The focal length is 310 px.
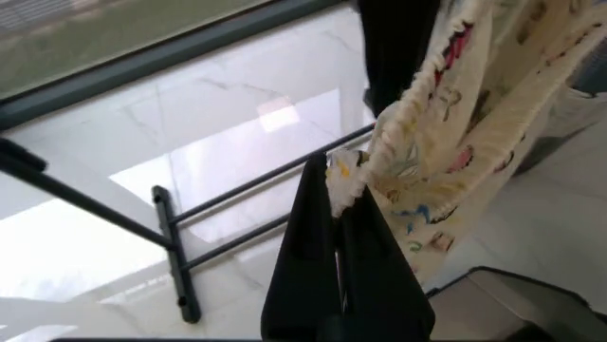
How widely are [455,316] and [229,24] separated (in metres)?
1.101

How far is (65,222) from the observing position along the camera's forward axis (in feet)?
2.950

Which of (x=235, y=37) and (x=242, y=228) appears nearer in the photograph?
(x=242, y=228)

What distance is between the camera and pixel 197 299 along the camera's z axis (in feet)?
2.508

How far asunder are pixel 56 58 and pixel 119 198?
0.526 meters

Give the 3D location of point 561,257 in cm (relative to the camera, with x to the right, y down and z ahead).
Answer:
(61.7, 19.9, 71.6)

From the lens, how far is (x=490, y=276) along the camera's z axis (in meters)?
0.499

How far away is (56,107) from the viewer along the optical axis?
108.2cm

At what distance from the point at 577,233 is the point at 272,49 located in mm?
1041

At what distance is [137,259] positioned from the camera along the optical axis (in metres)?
0.828

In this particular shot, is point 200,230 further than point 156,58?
No

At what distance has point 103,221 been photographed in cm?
89.3

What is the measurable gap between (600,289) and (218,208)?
0.932 m

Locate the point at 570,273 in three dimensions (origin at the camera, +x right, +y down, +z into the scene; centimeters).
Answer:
(62.4, 22.9, 69.9)

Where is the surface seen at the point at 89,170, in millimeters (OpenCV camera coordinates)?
(-662, -8, 973)

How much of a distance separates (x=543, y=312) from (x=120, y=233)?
3.167 ft

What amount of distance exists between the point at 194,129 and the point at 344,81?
20.23 inches

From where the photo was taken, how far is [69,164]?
0.990 meters

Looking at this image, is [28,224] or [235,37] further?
[235,37]

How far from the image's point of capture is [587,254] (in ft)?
2.340

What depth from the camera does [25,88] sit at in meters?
1.042
